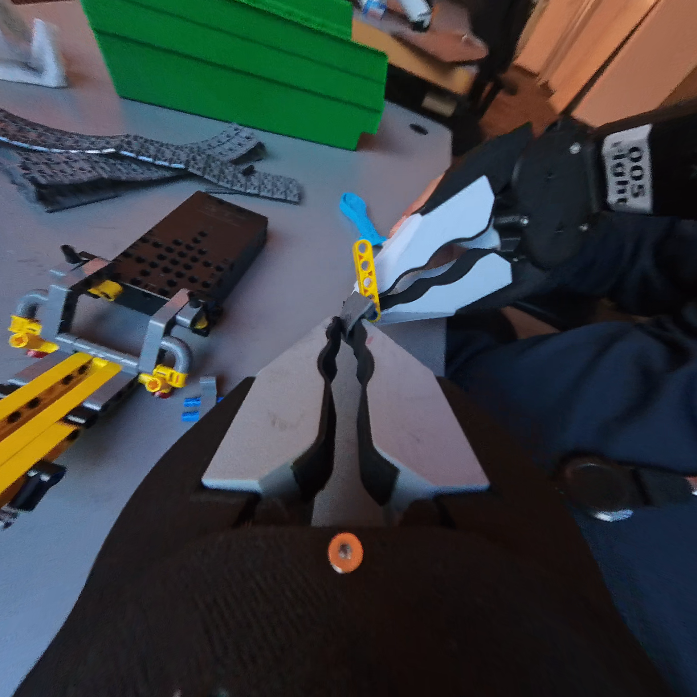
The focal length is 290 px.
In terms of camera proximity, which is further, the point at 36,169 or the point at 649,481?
the point at 36,169

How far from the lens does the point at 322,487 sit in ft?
0.25

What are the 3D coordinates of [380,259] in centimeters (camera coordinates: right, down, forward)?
(1.8, -4.9, 16.0)

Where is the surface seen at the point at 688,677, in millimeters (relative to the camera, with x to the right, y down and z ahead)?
(140, 136, 121)

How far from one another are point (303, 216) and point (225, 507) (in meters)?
0.28

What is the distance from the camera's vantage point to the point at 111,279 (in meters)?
0.16

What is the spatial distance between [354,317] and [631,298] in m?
0.38

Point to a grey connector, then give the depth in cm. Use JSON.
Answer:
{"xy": [357, 307], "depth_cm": 14.4}

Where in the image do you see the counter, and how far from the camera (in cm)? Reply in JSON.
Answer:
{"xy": [294, 264], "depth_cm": 24.4}

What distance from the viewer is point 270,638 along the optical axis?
4.1 cm

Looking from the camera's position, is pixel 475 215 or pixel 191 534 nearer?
pixel 191 534

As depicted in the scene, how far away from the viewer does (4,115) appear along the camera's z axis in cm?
22.6

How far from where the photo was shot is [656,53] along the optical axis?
3354 millimetres

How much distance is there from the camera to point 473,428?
0.253ft

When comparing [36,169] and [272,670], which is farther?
[36,169]

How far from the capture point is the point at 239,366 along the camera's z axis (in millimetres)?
182

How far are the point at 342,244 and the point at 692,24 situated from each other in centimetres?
575.0

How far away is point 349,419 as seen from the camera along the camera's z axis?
182mm

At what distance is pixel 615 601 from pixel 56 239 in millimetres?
377
